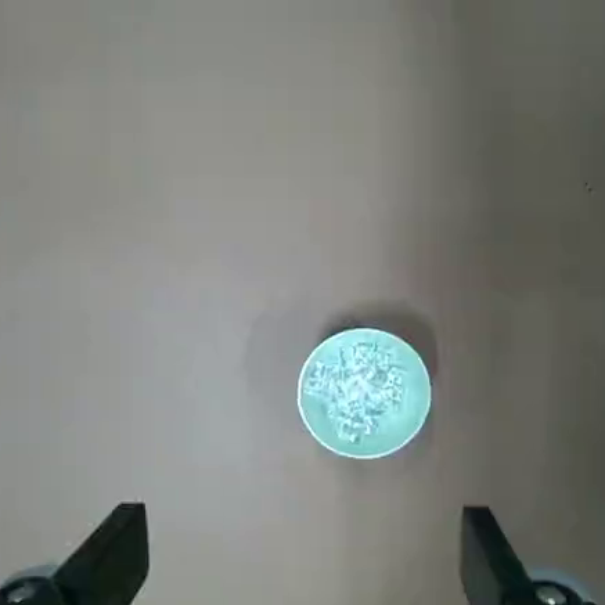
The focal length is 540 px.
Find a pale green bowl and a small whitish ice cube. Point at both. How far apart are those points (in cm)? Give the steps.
Pale green bowl: at (399, 425), depth ≈ 56.9 cm
Small whitish ice cube: at (359, 386), depth ≈ 57.3 cm
Gap across the image ≈ 5.9 cm
Depth gap = 57.3 - 56.9 = 0.4 cm
Distance = sqrt(gap across the image^2 + depth gap^2) = sqrt(5.9^2 + 0.4^2) = 5.9 cm
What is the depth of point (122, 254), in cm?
57.3
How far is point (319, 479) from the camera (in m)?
0.609
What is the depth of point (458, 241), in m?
0.569
